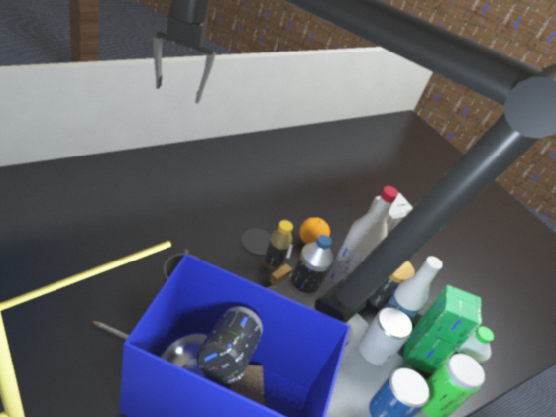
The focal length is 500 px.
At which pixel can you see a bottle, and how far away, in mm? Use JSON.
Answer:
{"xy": [278, 247], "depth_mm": 1111}

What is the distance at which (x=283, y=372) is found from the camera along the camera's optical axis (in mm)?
952

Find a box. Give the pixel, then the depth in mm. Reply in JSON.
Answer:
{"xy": [442, 330], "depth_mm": 973}

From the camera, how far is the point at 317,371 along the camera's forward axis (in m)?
0.92

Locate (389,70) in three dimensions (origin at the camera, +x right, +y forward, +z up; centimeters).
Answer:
(37.0, 170.9, 46.0)

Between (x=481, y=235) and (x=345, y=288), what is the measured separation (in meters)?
0.77

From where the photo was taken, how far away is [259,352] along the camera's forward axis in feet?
3.08

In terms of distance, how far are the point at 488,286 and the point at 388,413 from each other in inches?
21.88

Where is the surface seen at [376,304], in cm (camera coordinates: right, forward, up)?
(22.4, 114.9, -22.1)

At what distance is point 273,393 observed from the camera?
3.054 feet

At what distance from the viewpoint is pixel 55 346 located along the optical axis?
2.931ft

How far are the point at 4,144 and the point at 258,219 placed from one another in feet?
2.08

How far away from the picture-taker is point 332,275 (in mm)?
1129

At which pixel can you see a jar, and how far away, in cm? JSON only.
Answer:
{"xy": [230, 346], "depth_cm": 74.3}

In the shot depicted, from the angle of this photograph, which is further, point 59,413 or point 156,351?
point 156,351

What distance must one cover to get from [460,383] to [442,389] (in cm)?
4.3

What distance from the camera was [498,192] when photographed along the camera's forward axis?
65.15 inches

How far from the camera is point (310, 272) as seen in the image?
42.16 inches
